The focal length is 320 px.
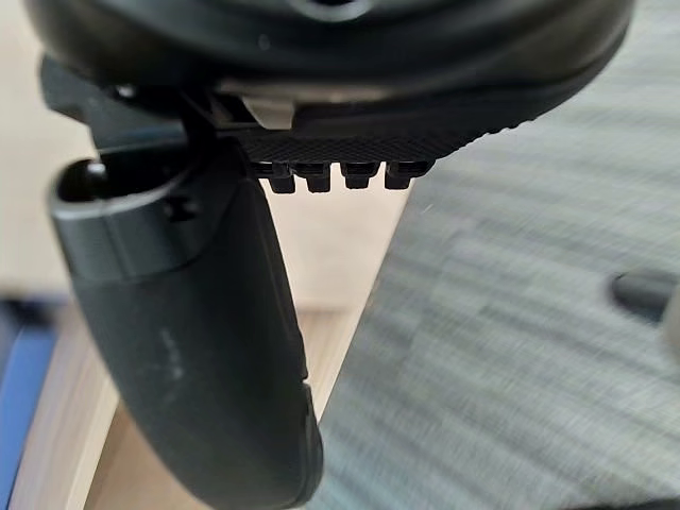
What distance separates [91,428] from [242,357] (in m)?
0.375

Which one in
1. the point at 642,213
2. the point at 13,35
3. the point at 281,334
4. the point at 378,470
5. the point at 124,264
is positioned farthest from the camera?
the point at 378,470

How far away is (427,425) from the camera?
1.931 ft

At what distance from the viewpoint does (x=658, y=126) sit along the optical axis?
0.481 meters

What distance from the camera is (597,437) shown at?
1.521 feet

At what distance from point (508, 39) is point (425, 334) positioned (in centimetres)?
61.1

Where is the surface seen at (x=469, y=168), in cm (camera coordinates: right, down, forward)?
(23.9, -17.2, 62.2)

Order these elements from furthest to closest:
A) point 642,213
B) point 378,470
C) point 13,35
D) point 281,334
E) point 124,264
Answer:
point 378,470 > point 642,213 > point 13,35 > point 281,334 > point 124,264

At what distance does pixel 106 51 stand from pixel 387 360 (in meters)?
0.658

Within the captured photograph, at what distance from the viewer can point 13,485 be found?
35.0 cm

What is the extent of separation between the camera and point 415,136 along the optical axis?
0.240 feet

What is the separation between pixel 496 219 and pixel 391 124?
22.88 inches

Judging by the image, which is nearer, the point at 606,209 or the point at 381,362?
the point at 606,209

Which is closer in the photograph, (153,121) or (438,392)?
(153,121)

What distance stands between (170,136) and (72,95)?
0.015 meters

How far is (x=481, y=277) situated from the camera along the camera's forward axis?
0.580m

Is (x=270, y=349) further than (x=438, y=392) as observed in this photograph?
No

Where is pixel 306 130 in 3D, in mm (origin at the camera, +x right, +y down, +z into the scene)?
(-8, -27, 67)

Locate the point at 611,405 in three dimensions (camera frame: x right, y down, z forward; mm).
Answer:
(385, 214, 461)

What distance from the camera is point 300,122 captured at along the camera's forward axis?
0.206ft

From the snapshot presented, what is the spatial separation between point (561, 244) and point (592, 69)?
561mm

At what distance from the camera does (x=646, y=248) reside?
0.468 meters

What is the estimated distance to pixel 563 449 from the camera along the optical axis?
1.581 ft
